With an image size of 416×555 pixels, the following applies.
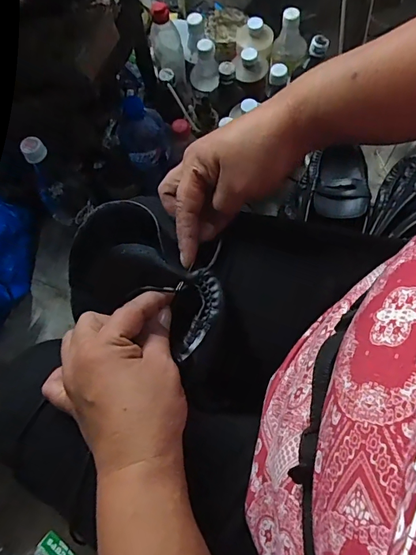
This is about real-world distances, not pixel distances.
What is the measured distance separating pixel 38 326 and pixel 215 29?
0.726 metres

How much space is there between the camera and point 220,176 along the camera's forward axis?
30.2 centimetres

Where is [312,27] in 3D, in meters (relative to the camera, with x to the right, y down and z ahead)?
(0.256, -0.611, 1.030)

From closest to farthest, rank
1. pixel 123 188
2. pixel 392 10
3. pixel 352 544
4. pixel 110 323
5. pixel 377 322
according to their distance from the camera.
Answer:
pixel 352 544, pixel 377 322, pixel 110 323, pixel 123 188, pixel 392 10

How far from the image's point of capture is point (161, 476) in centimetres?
22.8

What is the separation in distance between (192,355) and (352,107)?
201 mm

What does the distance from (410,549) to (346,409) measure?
72mm

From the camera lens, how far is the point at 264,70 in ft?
2.666

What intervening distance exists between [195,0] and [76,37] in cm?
65.9

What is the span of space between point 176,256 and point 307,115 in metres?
0.137

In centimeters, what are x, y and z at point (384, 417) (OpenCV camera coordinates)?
(7.1, 5.7, 17.0)

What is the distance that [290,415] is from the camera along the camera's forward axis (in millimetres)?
247

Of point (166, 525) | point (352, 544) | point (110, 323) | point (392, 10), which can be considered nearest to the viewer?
point (352, 544)

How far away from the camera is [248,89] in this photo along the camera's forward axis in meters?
0.825

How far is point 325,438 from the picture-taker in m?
0.194

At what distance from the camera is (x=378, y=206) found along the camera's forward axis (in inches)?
27.88

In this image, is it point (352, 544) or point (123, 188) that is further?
point (123, 188)

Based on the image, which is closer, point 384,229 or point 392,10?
point 384,229

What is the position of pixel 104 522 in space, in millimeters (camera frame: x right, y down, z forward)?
(-54, 128, 220)

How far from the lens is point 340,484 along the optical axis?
6.88 inches

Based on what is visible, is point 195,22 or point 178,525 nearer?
point 178,525

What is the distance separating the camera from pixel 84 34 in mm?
603

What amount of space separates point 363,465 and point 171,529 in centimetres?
10.7
